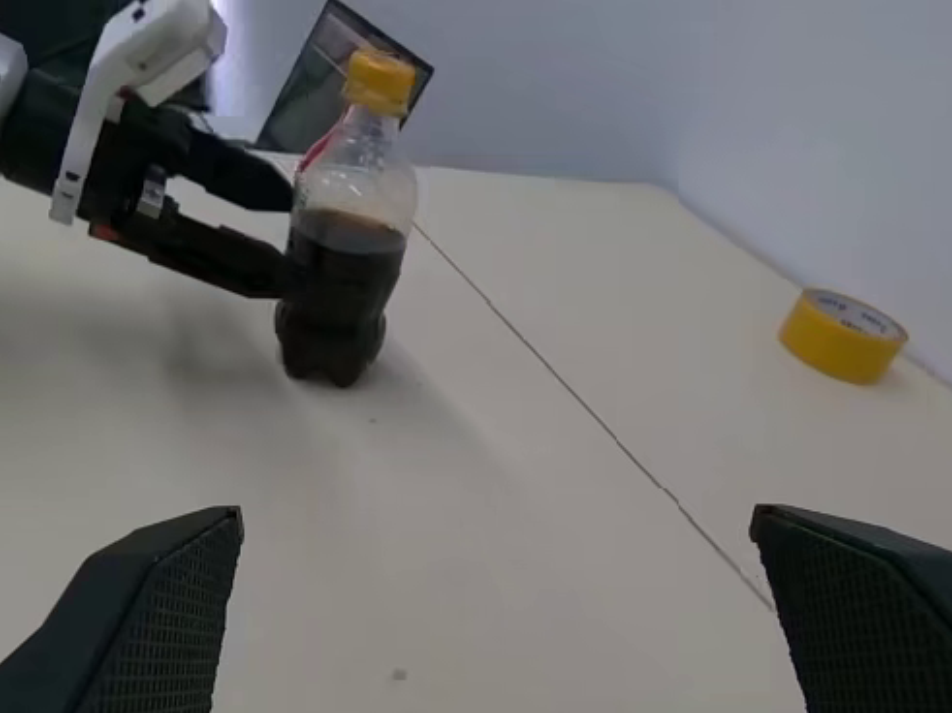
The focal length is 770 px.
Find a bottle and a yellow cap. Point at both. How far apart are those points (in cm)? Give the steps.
Bottle: pixel (355, 204), depth ≈ 34.5 cm
Yellow cap: pixel (380, 80), depth ≈ 33.1 cm
Offset across the image ≈ 5.1 cm
Depth offset = 34.5 - 33.1 = 1.4 cm
Total distance = sqrt(offset across the image^2 + depth offset^2) = sqrt(5.1^2 + 1.4^2) = 5.3 cm
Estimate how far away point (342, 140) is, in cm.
34.4
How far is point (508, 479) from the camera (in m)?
0.388
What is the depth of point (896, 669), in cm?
7.3
